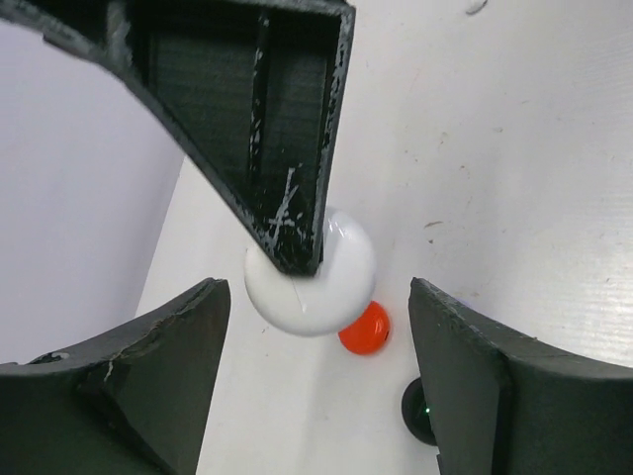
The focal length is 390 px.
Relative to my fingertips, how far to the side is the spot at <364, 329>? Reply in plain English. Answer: 1.6 inches to the right, more or less.
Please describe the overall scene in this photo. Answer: The photo looks down at a pale, lightly marked surface, with two dark gripper fingers entering from the bottom edge. A black, ribbed, triangular piece extends from the top and overlaps a rounded white object. A small red-orange rounded object and a partly hidden black rounded object are also visible nearby.
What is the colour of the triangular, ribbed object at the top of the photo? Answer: Black.
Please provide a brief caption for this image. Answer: A gripper's view of small rounded objects on a pale, worn surface.
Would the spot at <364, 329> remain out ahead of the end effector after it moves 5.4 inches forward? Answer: No
